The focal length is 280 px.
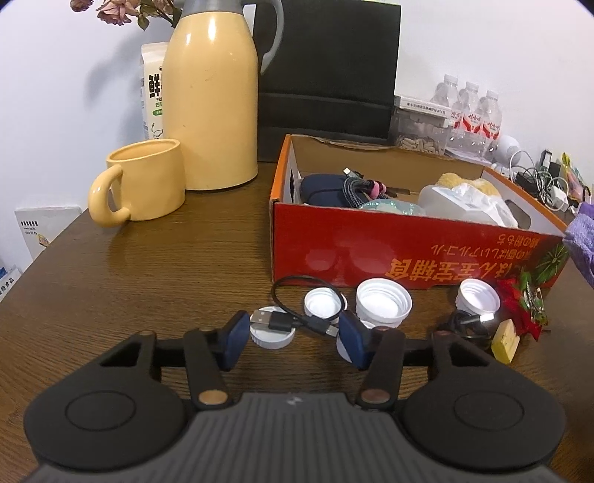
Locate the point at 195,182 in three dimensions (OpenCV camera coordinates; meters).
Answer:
(-0.132, -0.086, 0.345)

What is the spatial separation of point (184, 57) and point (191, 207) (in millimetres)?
193

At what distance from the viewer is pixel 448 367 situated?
6.8 cm

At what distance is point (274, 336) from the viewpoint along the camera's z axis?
0.16 m

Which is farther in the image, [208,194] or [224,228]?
[208,194]

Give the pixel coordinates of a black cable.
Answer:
(299,317)

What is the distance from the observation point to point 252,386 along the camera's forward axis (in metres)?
0.14

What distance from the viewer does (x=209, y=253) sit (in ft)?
0.81

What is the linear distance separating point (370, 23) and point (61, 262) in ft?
1.83

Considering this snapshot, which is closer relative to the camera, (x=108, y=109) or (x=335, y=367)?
(x=335, y=367)

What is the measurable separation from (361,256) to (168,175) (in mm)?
229

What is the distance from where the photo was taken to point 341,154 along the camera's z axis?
0.37 metres

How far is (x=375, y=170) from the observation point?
15.05 inches

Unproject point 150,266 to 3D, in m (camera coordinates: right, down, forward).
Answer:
(-0.130, 0.017, 0.224)

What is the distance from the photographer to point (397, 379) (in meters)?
0.07

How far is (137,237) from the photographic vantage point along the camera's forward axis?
0.26 m

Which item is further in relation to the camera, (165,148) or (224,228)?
(165,148)

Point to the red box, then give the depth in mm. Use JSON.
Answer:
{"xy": [371, 248], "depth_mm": 188}

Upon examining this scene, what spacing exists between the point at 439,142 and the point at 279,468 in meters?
0.54
